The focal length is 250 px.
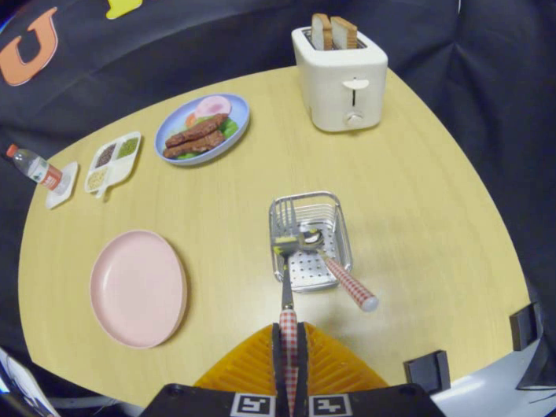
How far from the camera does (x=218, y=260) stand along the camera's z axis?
358 millimetres

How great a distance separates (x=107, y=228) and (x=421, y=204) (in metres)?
0.57

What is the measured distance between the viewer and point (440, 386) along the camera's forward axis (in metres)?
0.18

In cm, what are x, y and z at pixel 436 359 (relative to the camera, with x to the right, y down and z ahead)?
(19.0, 21.3, 20.9)

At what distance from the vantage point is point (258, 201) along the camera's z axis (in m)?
0.40

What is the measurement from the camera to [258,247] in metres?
0.36

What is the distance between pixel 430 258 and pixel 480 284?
0.10 metres

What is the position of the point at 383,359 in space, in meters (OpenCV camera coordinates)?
(0.129, 0.217, 0.243)

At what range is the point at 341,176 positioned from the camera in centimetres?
38.9

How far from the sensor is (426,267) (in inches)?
11.48

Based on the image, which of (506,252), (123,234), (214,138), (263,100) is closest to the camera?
(506,252)

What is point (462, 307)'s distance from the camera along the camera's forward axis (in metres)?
0.25

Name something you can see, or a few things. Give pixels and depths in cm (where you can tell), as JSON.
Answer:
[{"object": "pale pink round plate", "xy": [138, 288], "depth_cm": 34.6}, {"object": "wire cutlery holder", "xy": [311, 241]}, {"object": "toaster", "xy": [340, 79], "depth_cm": 30.8}, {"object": "food plate", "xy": [240, 112], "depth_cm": 48.6}, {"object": "spoon", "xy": [338, 268]}, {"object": "light yellow wooden table", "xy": [417, 190], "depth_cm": 35.1}]

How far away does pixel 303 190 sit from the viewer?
390 mm

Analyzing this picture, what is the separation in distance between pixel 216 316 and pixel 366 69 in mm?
449

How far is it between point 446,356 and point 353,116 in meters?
0.42

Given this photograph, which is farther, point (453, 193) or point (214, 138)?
point (214, 138)

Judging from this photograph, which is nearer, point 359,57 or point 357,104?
point 359,57
